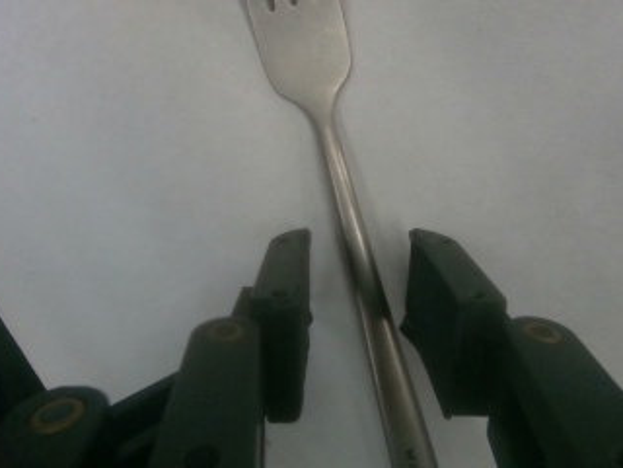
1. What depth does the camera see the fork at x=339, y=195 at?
Depth: 11.5cm.
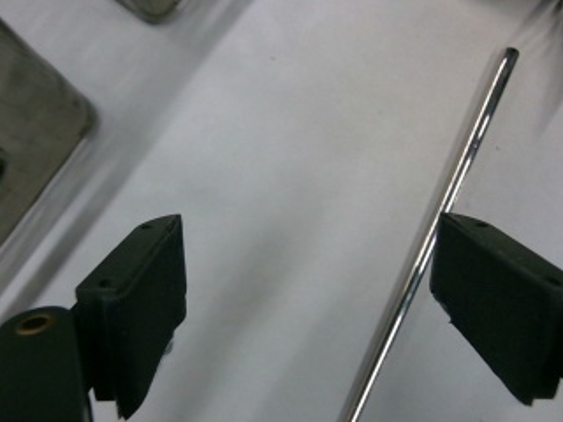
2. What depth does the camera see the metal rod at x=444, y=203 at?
Depth: 16.8cm.
